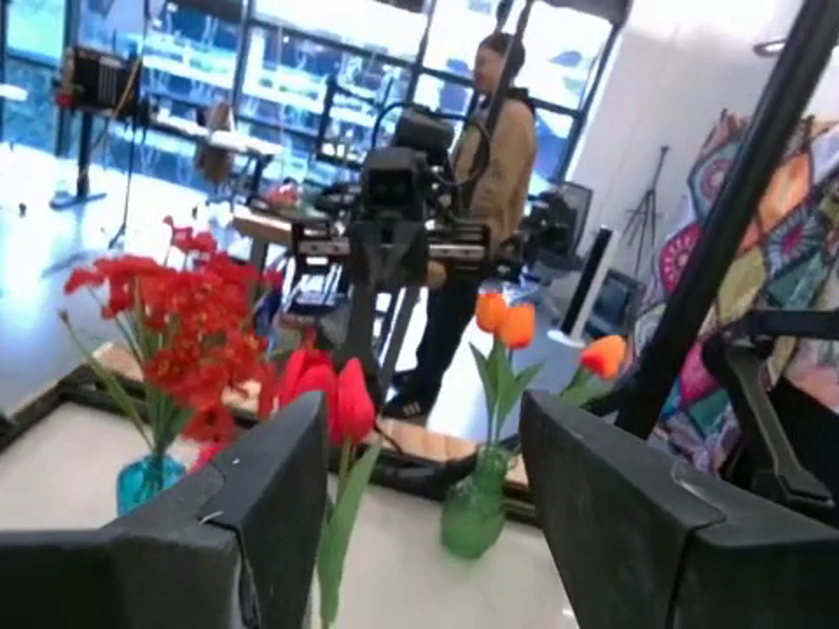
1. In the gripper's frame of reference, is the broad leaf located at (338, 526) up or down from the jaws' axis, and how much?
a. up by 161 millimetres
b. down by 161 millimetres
b.
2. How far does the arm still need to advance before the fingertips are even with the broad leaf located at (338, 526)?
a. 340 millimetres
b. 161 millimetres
b.
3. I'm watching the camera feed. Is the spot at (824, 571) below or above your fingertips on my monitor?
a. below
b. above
a.
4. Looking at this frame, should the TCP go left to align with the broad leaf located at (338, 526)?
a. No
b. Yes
b.
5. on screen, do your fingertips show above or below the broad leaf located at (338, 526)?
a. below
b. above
b.
